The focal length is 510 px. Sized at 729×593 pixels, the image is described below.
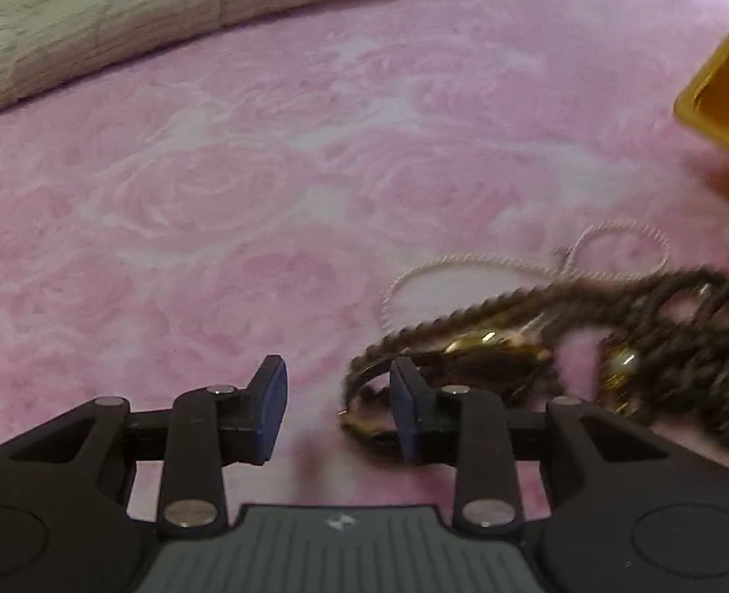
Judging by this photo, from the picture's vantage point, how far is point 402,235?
260 millimetres

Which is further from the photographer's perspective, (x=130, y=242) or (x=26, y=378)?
(x=130, y=242)

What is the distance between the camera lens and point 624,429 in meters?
0.082

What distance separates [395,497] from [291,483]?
3.6 centimetres

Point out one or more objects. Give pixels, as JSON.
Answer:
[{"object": "bracelet", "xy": [463, 358]}]

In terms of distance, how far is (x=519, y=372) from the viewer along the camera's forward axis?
0.573 feet

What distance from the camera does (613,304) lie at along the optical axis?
20.5 centimetres

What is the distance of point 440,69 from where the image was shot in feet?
1.325

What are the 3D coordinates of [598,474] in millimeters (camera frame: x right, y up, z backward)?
(36, -28, -69)

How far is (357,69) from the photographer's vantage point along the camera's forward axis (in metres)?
0.420

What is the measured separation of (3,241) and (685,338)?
408 millimetres

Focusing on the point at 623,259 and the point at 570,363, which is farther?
the point at 623,259

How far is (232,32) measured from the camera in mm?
542

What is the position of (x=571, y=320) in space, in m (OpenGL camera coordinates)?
(0.088, -0.011, -0.203)

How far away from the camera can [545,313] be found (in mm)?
210

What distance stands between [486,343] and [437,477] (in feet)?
0.162

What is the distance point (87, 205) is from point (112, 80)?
0.891 feet

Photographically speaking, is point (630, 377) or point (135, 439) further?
point (630, 377)
